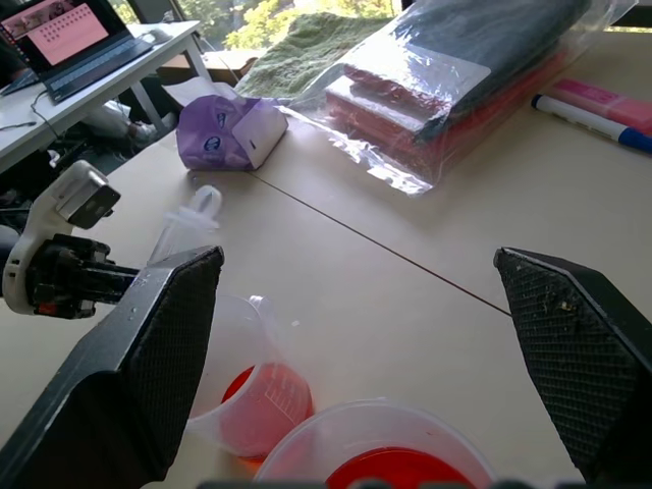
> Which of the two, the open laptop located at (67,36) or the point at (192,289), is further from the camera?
the open laptop located at (67,36)
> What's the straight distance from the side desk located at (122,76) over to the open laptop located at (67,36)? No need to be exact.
312 millimetres
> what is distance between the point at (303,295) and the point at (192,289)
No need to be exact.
265 millimetres
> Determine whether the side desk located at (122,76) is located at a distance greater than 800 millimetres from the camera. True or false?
true
